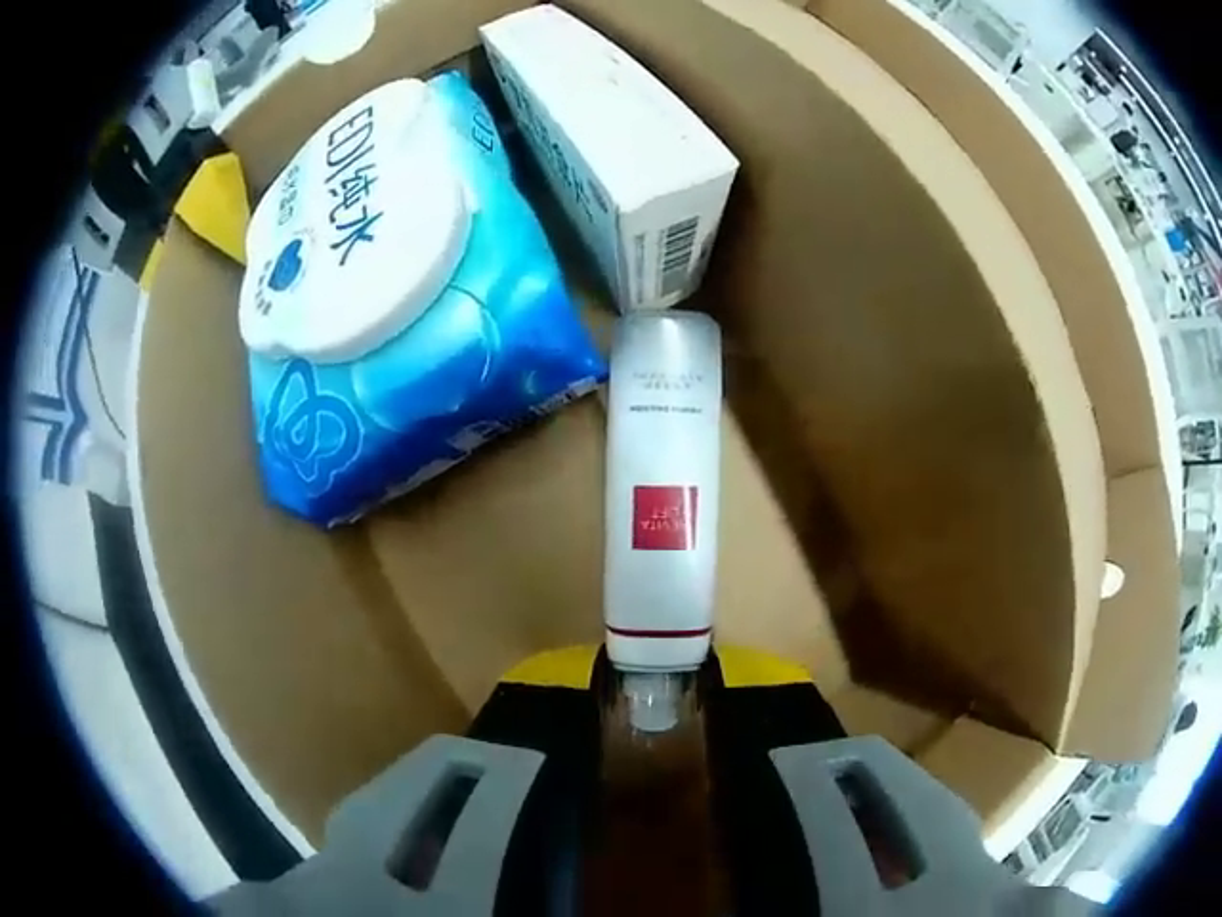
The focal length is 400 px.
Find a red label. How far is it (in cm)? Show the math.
Location: (663, 507)
Edges: (632, 517), (695, 517)
Apparent size = 695 − 632 = 63 px
Real size ≈ 1.5 cm
Depth = focal length × real size ÷ apparent size = 400 × 1.5 ÷ 63 = 9.5 cm
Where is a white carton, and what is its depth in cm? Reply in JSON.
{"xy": [638, 170], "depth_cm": 6.1}
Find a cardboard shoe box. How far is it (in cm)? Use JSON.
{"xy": [919, 526], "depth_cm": 7.7}
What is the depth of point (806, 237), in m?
0.07
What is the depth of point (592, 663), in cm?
9.1
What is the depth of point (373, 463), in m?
0.08
